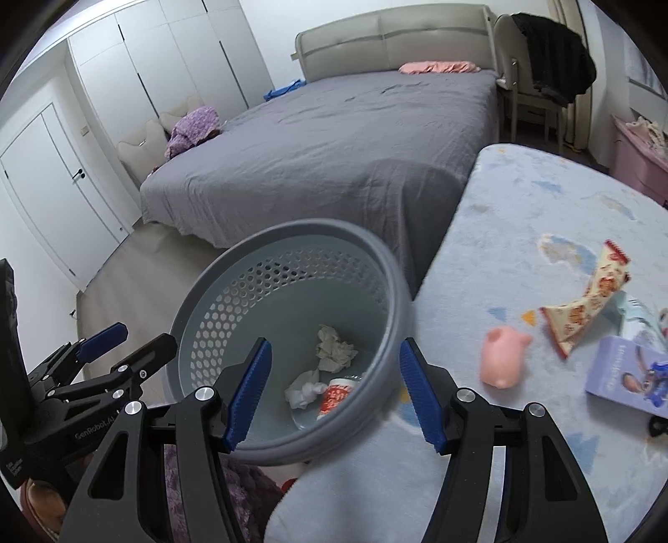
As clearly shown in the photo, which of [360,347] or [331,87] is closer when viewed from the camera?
[360,347]

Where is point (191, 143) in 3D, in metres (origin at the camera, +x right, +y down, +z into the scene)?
(-0.855, -0.838, 1.181)

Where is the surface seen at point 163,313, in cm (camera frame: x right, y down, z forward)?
(-84.6, 14.0, 106.0)

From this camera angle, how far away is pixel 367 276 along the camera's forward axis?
0.285m

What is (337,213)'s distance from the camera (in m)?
0.390

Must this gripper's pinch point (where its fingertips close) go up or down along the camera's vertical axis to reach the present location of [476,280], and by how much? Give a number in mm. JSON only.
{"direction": "up", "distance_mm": 41}

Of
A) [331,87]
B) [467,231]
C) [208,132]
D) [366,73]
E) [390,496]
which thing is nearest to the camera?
[390,496]

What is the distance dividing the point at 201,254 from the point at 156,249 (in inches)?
25.91

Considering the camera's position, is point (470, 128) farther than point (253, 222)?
No

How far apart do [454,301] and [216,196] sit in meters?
0.633

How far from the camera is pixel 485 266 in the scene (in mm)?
215

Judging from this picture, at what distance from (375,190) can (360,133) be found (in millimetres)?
176

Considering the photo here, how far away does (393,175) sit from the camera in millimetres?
325

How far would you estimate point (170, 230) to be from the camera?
5.462 feet

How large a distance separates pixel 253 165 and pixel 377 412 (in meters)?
0.540

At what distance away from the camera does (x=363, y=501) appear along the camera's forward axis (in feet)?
0.406

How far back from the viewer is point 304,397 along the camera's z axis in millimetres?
400

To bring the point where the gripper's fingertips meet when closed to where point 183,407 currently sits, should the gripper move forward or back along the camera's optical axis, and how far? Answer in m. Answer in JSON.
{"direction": "back", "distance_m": 0.065}

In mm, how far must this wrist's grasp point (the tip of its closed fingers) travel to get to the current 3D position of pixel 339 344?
293

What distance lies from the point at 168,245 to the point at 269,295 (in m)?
1.589

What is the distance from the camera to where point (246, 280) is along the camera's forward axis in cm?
34.0

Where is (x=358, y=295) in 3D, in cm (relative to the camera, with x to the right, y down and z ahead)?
(3.0, 1.3, 33.3)

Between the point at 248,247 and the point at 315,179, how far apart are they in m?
0.165

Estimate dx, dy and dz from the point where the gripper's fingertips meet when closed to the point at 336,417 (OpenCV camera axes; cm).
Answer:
(0.0, 4.7, 1.8)

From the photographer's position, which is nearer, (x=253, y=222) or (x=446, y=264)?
(x=446, y=264)

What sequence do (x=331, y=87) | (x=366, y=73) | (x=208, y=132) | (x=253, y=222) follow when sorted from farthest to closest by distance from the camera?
(x=366, y=73) > (x=331, y=87) > (x=208, y=132) > (x=253, y=222)

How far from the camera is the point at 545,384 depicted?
0.435 feet
